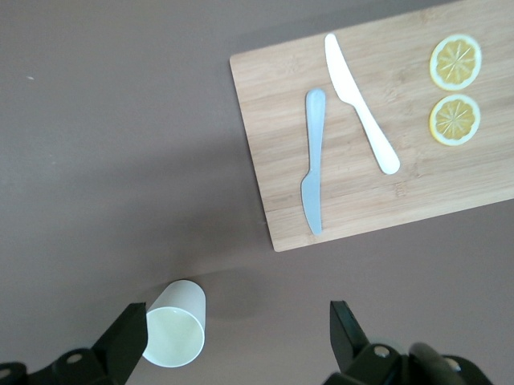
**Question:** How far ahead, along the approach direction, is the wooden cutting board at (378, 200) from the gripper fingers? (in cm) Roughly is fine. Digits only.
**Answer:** 22

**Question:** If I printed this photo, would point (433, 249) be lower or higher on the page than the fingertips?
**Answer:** higher

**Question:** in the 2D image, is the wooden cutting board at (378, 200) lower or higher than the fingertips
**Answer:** higher

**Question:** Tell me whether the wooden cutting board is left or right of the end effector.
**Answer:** right

